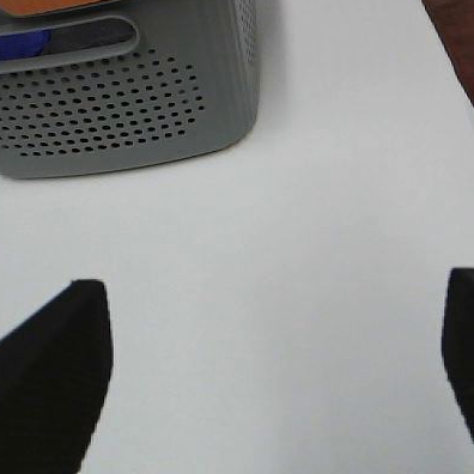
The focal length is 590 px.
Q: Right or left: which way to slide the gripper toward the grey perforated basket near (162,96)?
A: The grey perforated basket near (162,96)? left.
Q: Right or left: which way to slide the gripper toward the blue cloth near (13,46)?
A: The blue cloth near (13,46)? left.
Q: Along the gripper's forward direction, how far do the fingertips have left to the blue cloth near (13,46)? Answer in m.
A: I'd say 0.320 meters.
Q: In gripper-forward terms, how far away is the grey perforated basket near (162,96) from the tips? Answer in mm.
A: Estimated 309 millimeters.
